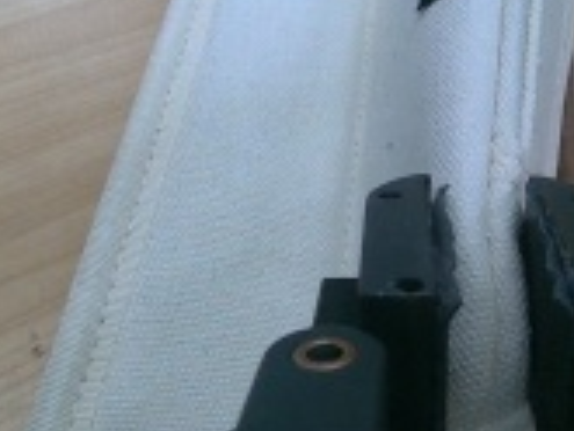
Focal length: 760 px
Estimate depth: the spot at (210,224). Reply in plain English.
From the lens, the spot at (210,224) is about 183 millimeters away.

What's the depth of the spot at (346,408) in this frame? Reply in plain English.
Seen from the camera, the spot at (346,408) lies at a depth of 67 millimeters.

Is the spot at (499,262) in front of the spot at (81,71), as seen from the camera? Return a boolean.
true

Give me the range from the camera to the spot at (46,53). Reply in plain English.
The camera is separated from the spot at (46,53) by 221 millimeters.

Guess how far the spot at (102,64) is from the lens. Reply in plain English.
The depth of the spot at (102,64) is 220 millimeters.

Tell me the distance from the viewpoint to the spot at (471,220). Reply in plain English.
In this image, the depth of the spot at (471,220) is roughly 109 millimeters.

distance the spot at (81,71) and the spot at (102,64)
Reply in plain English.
From the spot at (81,71) to the spot at (102,64) it is 6 millimeters.

